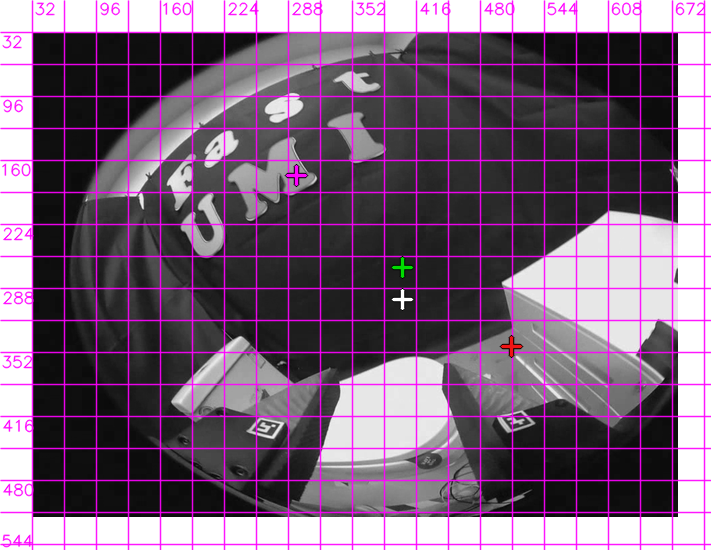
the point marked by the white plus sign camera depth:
105.3 cm
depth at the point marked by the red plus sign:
92.5 cm
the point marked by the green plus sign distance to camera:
98.3 cm
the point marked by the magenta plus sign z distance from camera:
87.1 cm
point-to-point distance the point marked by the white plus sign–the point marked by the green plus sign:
19.3 cm
